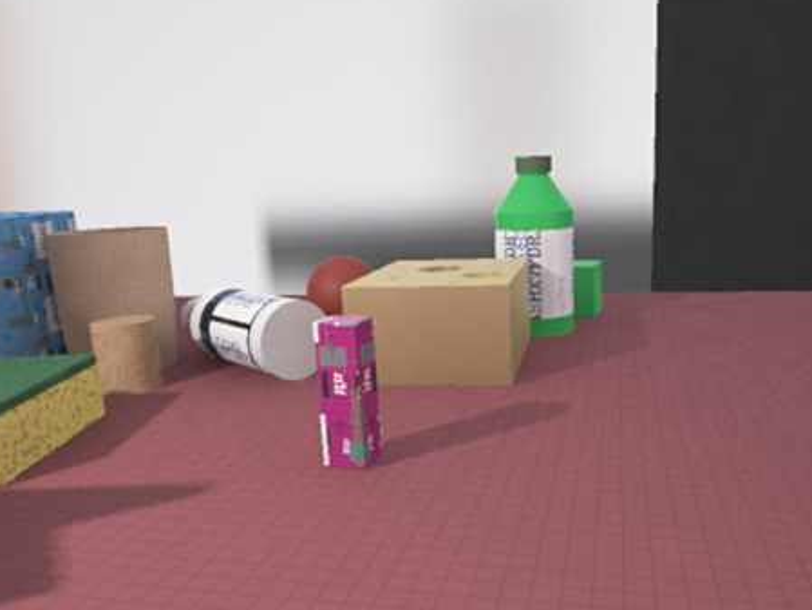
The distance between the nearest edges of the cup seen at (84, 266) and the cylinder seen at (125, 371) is 1.2 centimetres.
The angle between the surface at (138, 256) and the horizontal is 90 deg.
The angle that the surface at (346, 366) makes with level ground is 90 deg.
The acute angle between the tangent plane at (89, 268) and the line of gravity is 1 deg.
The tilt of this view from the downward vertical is 80 deg.
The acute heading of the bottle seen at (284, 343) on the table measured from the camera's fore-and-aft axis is 39 deg.
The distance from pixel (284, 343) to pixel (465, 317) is 12.6 centimetres.
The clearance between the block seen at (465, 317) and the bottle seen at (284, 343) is 2.1 centimetres.
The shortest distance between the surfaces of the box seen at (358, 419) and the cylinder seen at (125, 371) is 19.8 centimetres.
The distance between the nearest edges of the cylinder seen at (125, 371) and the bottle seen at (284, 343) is 4.0 centimetres.
